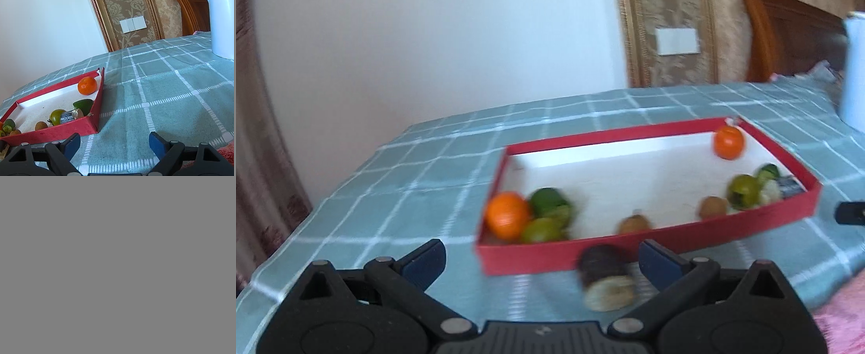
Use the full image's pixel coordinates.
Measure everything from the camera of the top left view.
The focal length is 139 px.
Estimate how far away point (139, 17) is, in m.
0.789
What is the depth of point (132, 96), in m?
0.256
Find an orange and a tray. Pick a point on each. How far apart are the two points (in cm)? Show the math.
Orange: at (87, 85), depth ≈ 30.1 cm
Tray: at (51, 134), depth ≈ 20.0 cm
Difference across the image ≈ 9.5 cm
Depth difference = 30.1 - 20.0 = 10.1 cm
Straight-line distance = √(difference across the image² + depth difference²) = √(9.5² + 10.1²) = 13.9 cm
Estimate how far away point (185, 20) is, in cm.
82.3
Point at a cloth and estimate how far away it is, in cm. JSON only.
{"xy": [171, 93], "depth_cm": 22.9}
